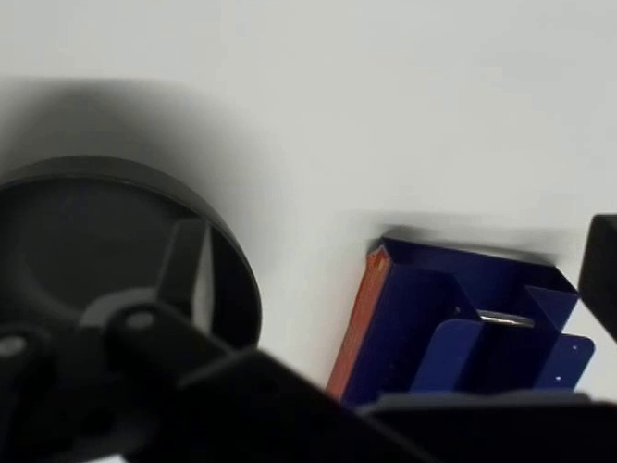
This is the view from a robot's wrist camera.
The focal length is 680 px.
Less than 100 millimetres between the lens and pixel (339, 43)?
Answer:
No
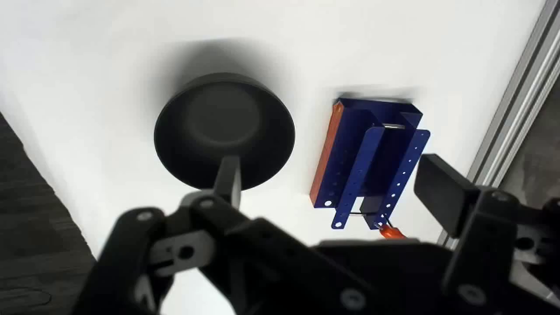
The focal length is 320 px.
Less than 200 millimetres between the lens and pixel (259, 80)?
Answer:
No
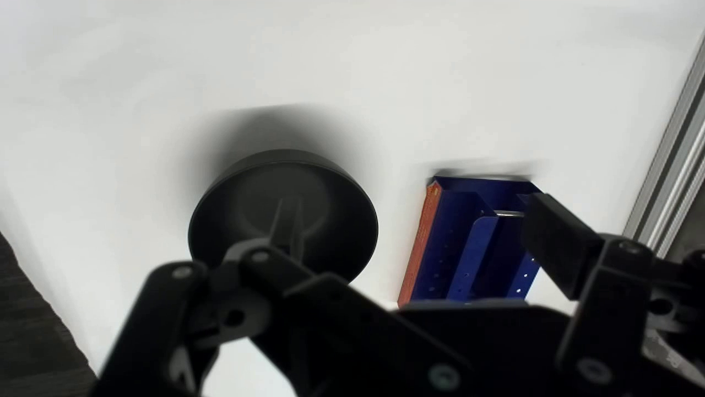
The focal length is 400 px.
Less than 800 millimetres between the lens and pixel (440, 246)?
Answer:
Yes
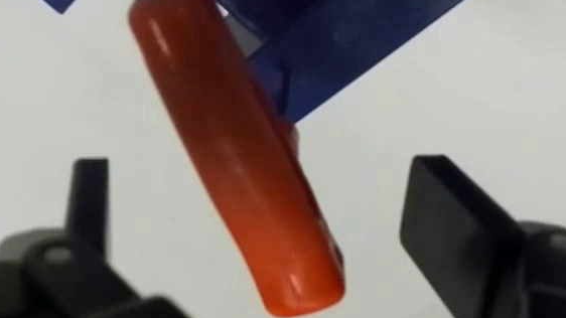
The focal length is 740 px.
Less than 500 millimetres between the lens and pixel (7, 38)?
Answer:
Yes
